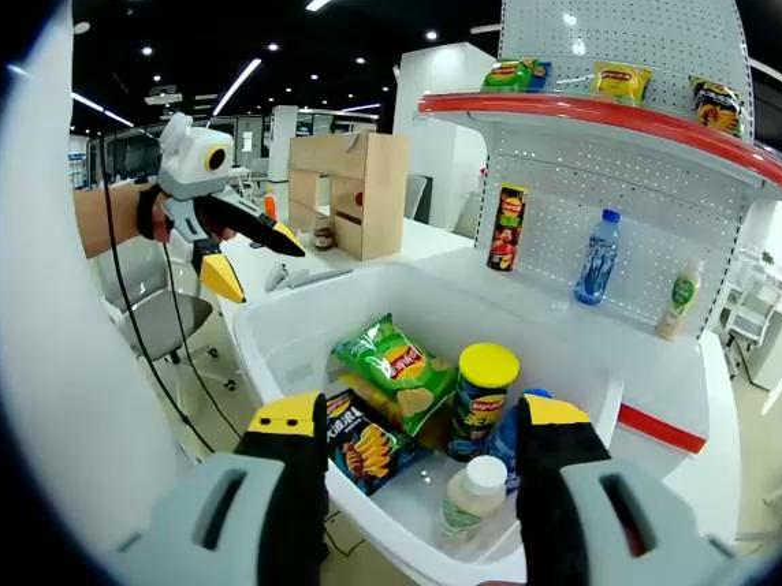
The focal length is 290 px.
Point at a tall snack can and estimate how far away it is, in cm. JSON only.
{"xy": [507, 226], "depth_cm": 64.6}
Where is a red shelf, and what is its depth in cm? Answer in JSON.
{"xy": [619, 115], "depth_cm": 28.5}
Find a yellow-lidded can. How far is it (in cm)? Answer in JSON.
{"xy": [486, 395], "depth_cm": 29.4}
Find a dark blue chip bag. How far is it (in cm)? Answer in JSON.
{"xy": [360, 443], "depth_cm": 32.8}
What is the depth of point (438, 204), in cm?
326.0
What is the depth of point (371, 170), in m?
0.973
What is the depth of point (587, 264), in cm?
55.1
